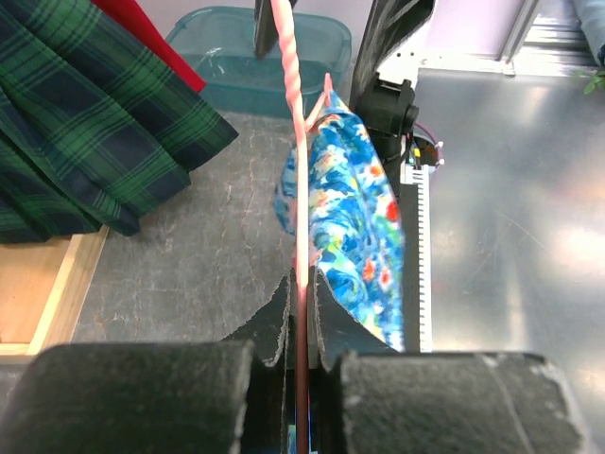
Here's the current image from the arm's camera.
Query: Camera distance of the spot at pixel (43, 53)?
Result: 33.0 cm
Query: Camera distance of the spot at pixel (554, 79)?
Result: 74.7 cm
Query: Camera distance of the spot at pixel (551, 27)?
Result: 81.4 cm
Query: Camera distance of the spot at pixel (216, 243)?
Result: 57.3 cm
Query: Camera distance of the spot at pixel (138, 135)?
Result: 42.7 cm
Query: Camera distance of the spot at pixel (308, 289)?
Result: 11.6 cm
